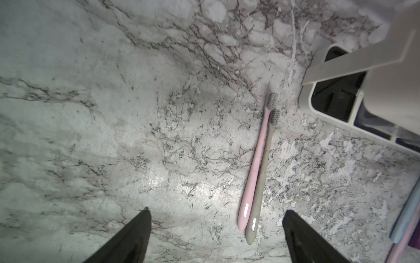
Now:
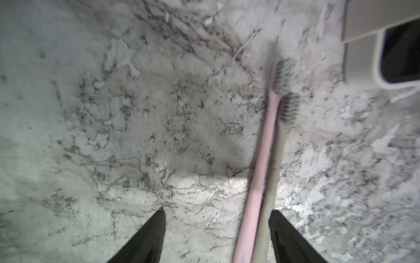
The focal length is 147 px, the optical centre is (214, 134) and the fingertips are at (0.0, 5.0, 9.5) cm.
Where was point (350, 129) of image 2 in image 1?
[307, 132]
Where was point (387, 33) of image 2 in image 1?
[316, 84]
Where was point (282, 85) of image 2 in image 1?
[271, 104]
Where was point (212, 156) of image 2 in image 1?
[232, 141]
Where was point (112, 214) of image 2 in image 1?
[169, 172]
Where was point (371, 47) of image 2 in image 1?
[311, 89]
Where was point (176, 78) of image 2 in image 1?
[218, 96]
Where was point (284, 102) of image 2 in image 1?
[272, 113]
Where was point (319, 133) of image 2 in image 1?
[290, 133]
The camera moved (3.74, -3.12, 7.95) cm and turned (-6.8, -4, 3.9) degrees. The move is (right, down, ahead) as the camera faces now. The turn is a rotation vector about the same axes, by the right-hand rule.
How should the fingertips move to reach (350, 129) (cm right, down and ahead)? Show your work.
Same point in image 1: (307, 132)
Lens distortion: small
Corrected for the turn = (307, 132) rotated by (6.8, 4, -3.9) degrees = (322, 107)
Disparity in x = 322 - 350 = -28 px
Pixels from centre = 322 - 214 = 108 px
Depth = (focal length * move right - pixels from centre * move ahead) / disparity = (147 * 3.74 - 108 * 7.95) / (-28) = (549.78 - 858.6) / (-28) = -308.82 / (-28) = 11.0 cm
Right of the camera = (x - centre x) * depth / focal length = (350 - 214) * 11.0 / 147 = 10.2 cm
Down from the camera = (y - centre y) * depth / focal length = (129 - 134) * 11.0 / 147 = -0.4 cm
Offset = (right, down, depth) - fingertips = (10.2, -0.4, 11.0) - (0.0, 5.0, 9.5) = (10.2, -5.4, 1.5) cm
Between the fingers? no
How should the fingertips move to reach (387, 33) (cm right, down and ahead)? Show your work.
Same point in image 1: (316, 84)
Lens distortion: small
Corrected for the turn = (316, 84) rotated by (6.8, 4, -3.9) degrees = (333, 52)
Disparity in x = 333 - 387 = -54 px
Pixels from centre = 333 - 214 = 119 px
Depth = (focal length * move right - pixels from centre * move ahead) / disparity = (147 * 3.74 - 119 * 7.95) / (-54) = (549.78 - 946.05) / (-54) = -396.27 / (-54) = 7.3 cm
Right of the camera ≈ 8.6 cm
Down from the camera ≈ -4.7 cm
Offset = (right, down, depth) - fingertips = (8.6, -4.7, 7.3) - (0.0, 5.0, 9.5) = (8.6, -9.7, -2.2) cm
Between the fingers? no
